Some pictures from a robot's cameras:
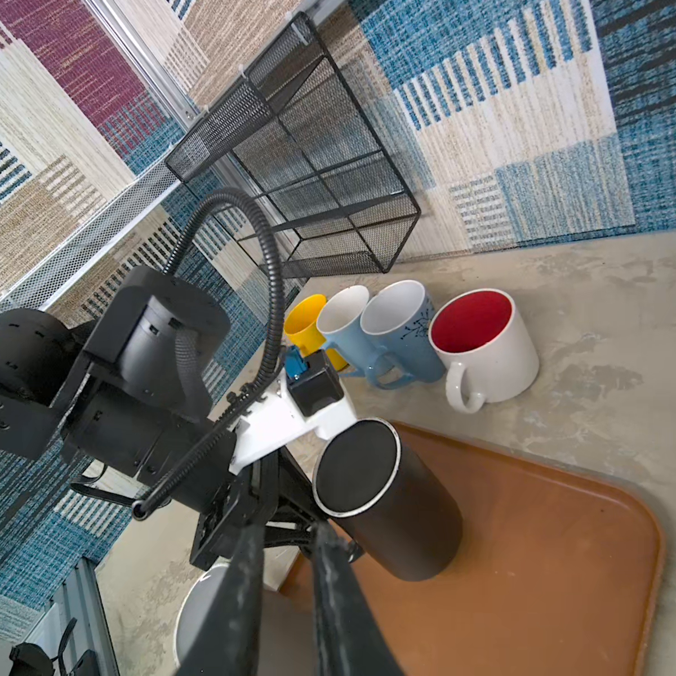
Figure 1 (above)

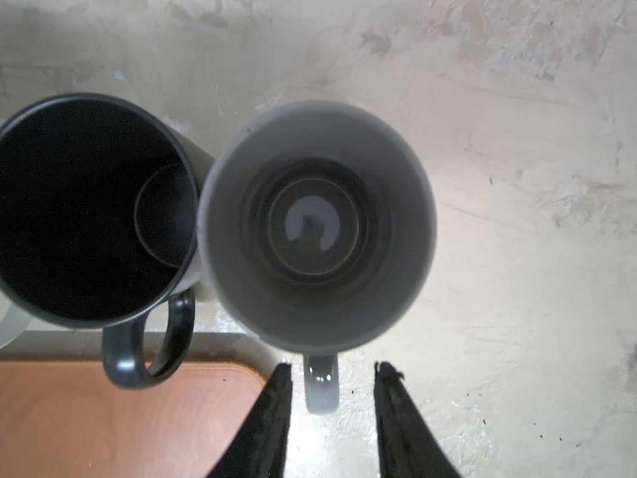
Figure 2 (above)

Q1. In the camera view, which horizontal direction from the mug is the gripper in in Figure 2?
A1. right

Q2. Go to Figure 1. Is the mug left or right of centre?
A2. right

